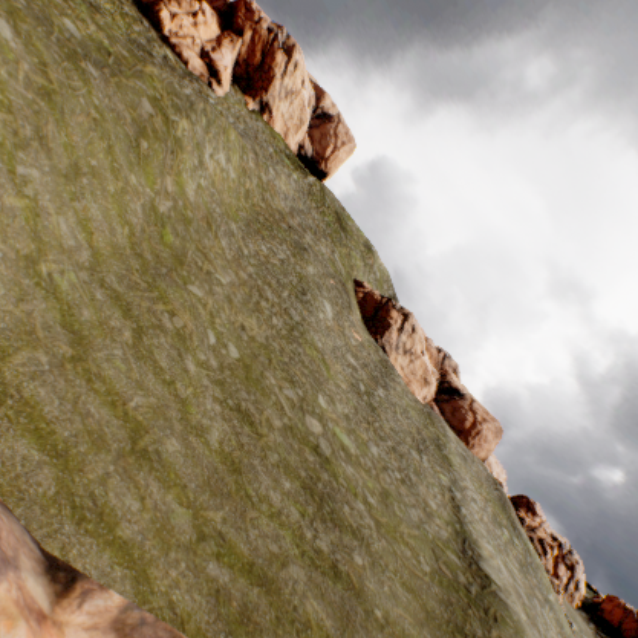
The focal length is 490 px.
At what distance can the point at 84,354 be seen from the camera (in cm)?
1408

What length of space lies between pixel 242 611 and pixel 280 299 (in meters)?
23.6

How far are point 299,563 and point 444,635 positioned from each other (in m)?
7.79

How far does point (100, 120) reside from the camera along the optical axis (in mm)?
21677

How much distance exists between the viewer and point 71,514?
9959 millimetres

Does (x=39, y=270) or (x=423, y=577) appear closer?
(x=39, y=270)

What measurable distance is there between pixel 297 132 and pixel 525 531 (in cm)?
5865

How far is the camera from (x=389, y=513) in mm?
23965

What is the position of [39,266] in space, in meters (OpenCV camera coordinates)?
(-8.16, -1.46, 14.30)

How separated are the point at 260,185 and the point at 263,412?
32.7 m

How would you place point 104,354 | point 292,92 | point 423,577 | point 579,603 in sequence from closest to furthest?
point 104,354
point 423,577
point 579,603
point 292,92

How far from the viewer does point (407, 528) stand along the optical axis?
79.3 ft

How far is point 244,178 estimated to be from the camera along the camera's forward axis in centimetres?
4278

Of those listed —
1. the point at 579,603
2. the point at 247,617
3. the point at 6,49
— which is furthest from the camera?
the point at 579,603

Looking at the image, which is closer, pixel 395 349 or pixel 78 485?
pixel 78 485

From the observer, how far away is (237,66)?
66.0 m

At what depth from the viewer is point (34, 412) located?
36.3 feet

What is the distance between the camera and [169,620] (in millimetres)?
10144

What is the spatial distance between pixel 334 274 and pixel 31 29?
118 feet

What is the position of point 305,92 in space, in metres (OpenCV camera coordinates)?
(-2.04, -32.25, 73.37)

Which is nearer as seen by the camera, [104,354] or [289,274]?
[104,354]

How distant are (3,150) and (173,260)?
32.1 ft

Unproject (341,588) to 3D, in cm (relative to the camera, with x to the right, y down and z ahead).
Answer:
(78, 919, 1597)
